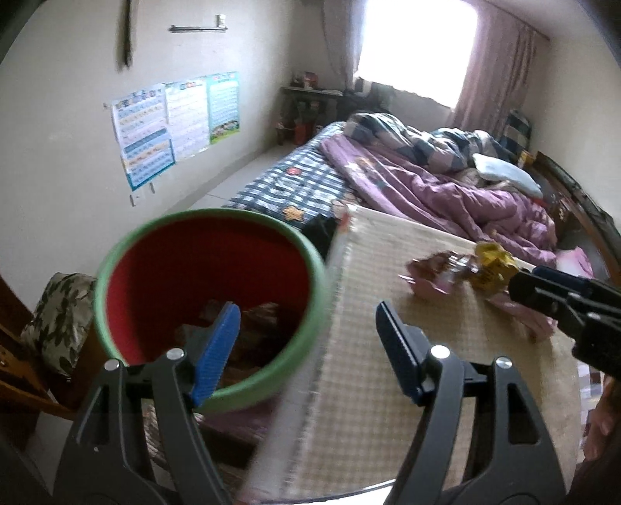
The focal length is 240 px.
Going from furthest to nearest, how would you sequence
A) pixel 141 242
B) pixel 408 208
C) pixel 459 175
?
1. pixel 459 175
2. pixel 408 208
3. pixel 141 242

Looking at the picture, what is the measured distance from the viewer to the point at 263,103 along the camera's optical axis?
211.0cm

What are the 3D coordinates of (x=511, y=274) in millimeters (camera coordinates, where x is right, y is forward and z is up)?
(329, 281, -50)

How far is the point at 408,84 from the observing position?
2.112 m

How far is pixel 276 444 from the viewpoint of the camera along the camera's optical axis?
6.00 inches

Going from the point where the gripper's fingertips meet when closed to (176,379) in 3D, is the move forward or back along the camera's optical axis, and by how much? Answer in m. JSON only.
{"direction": "back", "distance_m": 0.074}

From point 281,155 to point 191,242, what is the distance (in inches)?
93.60

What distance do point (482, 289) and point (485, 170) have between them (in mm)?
1299

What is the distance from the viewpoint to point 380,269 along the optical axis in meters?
0.317

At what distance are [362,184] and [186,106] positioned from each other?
127.4 centimetres

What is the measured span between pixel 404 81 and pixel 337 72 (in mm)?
782

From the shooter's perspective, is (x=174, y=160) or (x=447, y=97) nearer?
(x=174, y=160)

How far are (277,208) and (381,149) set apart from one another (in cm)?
91.4

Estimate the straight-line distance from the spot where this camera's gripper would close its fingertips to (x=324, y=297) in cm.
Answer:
8.0

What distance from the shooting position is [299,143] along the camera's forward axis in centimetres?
268.5

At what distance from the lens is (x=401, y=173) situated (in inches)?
47.41

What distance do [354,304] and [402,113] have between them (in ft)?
9.230

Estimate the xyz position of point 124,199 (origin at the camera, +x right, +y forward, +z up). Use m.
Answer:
(-1.095, 1.084, 0.259)

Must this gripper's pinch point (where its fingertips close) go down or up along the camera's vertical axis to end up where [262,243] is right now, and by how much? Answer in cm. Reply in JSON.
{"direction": "up", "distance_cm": 3.5}

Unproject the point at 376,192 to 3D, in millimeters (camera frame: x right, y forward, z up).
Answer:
(319, 1089, 242)

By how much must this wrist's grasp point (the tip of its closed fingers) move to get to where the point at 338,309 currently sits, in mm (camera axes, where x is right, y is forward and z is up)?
(34, 134, -40)

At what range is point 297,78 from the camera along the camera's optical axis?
95.17 inches

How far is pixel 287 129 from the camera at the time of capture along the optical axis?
102.70 inches

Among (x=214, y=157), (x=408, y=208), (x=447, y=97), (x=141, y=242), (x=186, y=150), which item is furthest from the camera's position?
(x=447, y=97)

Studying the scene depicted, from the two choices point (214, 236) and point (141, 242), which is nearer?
point (141, 242)

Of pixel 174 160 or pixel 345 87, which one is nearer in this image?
pixel 174 160

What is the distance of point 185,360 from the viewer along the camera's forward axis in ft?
0.218
